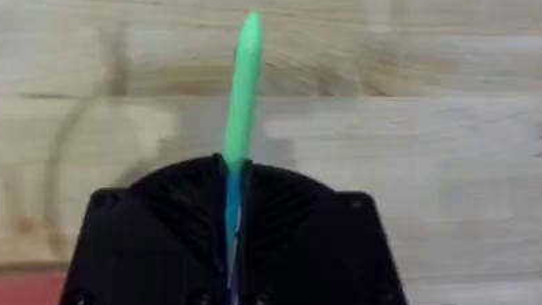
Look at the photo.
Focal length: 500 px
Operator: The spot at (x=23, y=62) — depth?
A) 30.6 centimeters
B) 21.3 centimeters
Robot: A) 30.6 centimeters
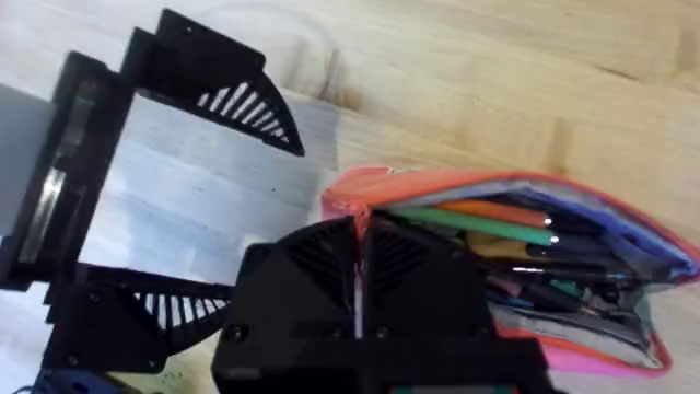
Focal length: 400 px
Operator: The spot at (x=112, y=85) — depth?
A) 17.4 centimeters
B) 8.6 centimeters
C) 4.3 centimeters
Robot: A) 17.4 centimeters
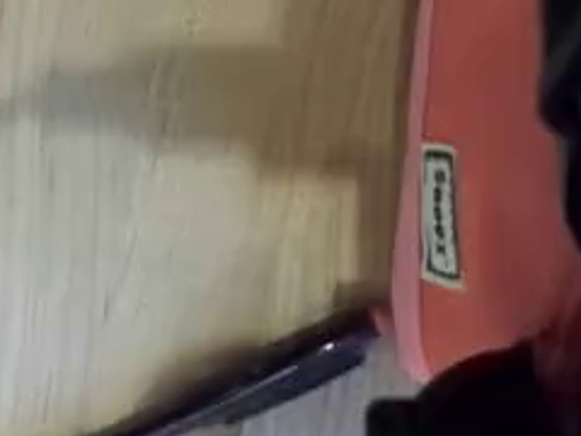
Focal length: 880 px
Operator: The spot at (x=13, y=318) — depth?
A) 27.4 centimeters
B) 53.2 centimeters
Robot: A) 27.4 centimeters
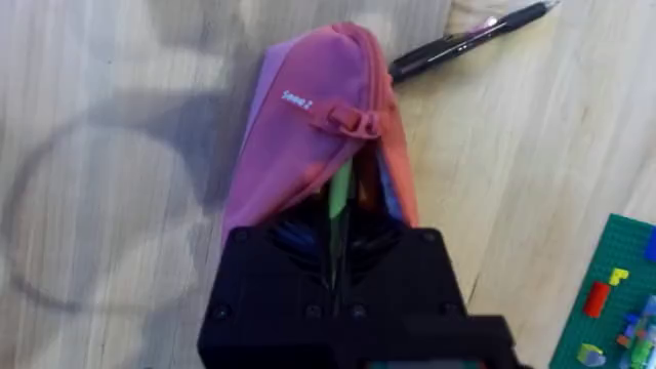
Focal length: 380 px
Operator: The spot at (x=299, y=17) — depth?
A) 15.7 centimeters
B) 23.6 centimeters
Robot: B) 23.6 centimeters
